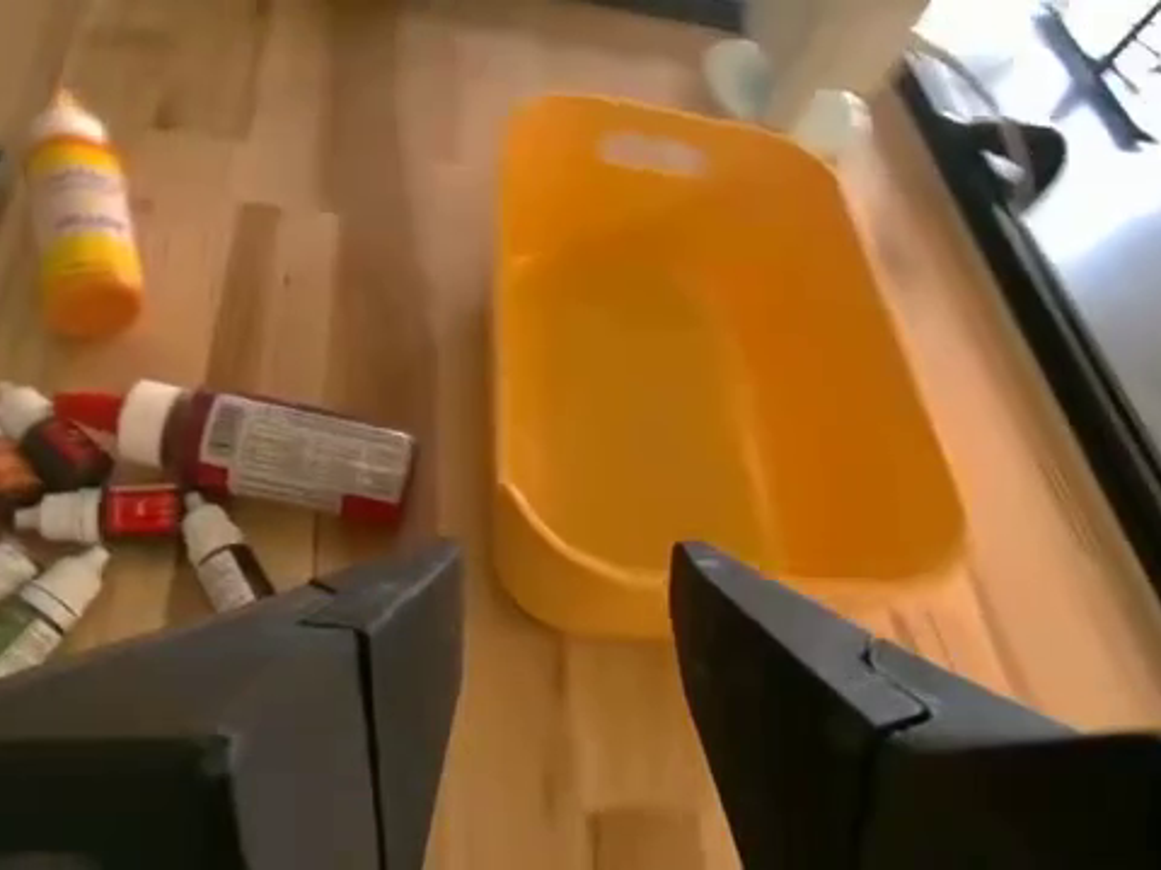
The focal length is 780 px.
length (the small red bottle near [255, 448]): 119 millimetres.
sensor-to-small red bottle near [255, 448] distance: 249 millimetres.
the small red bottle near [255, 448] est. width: 33 millimetres.
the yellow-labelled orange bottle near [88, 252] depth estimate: 269 millimetres.
